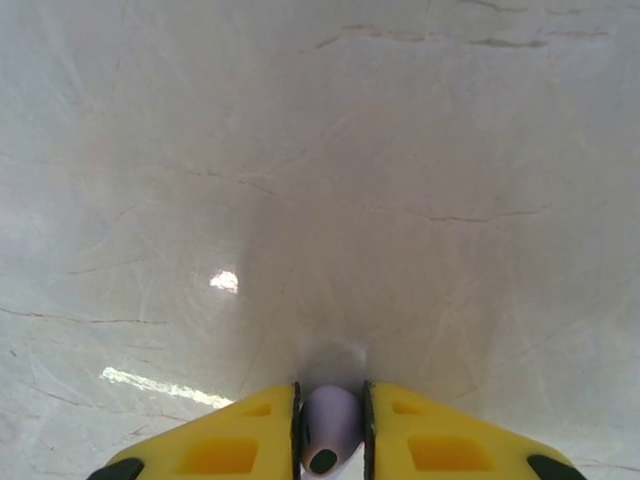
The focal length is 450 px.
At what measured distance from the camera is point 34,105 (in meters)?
0.07

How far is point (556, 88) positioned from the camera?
0.209ft

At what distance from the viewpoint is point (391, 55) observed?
0.213 ft

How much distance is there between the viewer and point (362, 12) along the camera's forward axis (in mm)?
63

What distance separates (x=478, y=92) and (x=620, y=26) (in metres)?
0.02

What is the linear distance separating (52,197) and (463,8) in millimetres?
76

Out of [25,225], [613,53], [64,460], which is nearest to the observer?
[613,53]

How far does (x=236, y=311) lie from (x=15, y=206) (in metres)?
0.05

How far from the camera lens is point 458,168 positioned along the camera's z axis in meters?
0.07

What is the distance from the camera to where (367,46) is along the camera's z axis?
6.5cm

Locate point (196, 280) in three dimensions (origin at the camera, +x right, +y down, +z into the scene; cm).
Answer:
(-2.4, 0.8, 8.6)

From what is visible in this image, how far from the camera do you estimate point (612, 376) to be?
82mm

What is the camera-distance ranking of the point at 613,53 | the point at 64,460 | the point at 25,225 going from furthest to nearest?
1. the point at 64,460
2. the point at 25,225
3. the point at 613,53

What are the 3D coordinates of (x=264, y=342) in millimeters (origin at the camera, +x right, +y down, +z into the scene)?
(-11, 20, 89)

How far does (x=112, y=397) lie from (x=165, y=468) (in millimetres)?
49

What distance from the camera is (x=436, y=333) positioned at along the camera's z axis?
0.08 m

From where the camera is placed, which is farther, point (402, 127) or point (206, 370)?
point (206, 370)

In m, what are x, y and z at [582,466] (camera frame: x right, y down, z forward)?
(0.055, 0.047, 0.092)

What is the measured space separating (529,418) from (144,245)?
83mm

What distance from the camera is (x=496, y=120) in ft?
0.22

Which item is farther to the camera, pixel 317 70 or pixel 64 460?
pixel 64 460

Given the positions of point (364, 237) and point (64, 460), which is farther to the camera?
point (64, 460)
